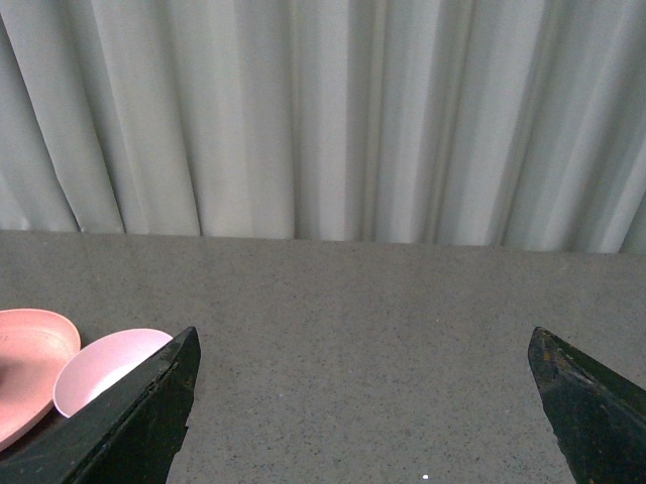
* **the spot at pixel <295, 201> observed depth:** 735 mm.
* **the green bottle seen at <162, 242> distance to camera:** No green bottle in this image.
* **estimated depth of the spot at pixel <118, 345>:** 452 mm.
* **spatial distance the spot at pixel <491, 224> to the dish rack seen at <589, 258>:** Dish rack not visible.
